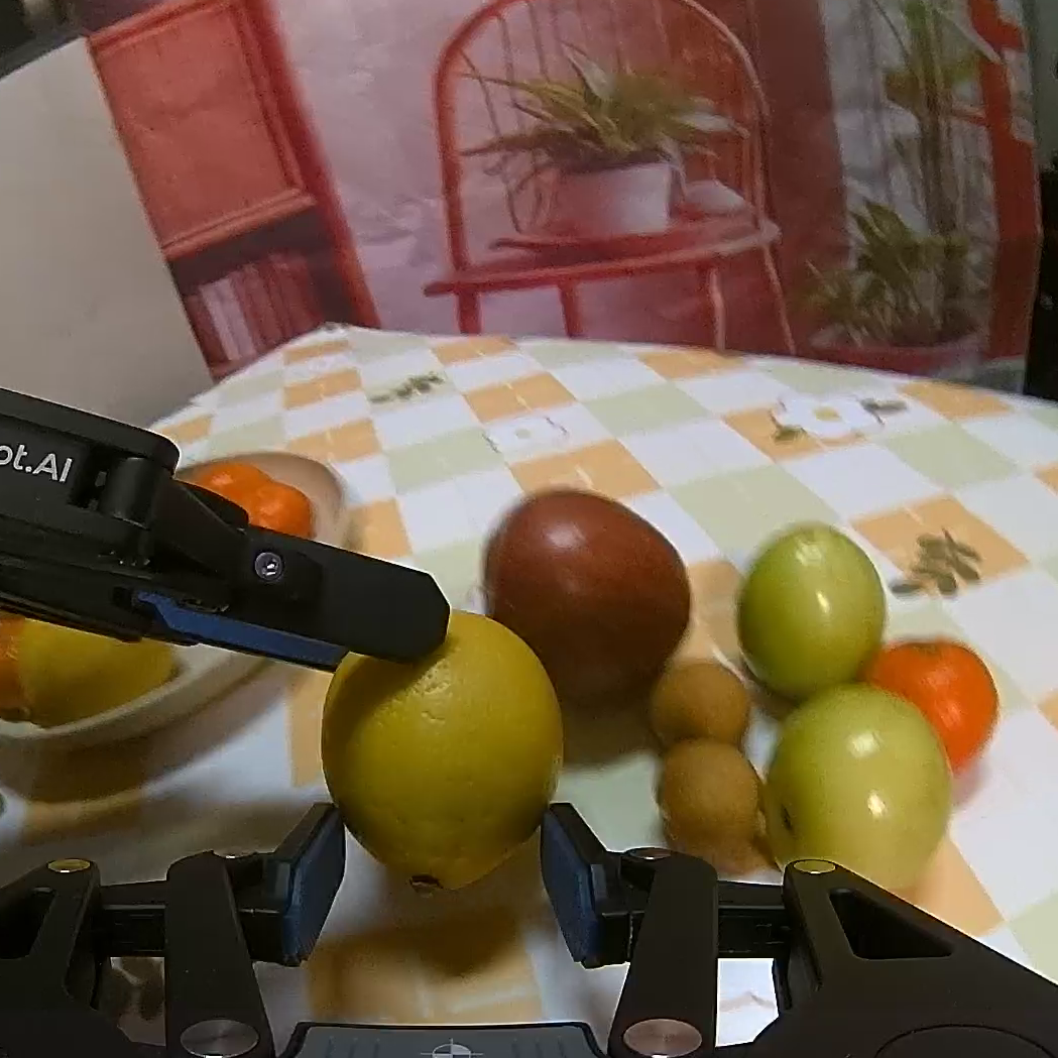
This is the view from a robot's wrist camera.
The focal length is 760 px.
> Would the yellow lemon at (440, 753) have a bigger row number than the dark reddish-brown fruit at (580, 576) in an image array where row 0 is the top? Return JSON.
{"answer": "yes"}
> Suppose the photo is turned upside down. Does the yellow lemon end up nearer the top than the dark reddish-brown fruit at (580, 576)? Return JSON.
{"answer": "yes"}
